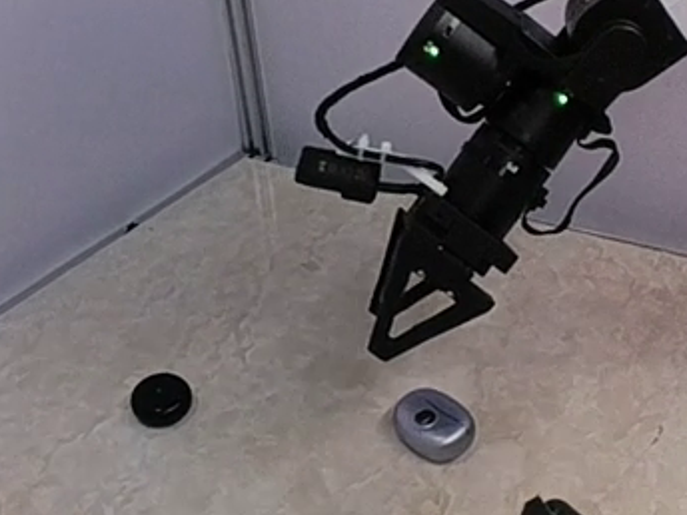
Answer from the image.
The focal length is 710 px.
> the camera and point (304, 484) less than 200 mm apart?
no
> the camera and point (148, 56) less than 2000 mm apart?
yes
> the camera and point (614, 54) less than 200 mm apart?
no
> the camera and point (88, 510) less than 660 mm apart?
yes
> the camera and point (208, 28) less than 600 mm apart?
no
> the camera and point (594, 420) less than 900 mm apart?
yes
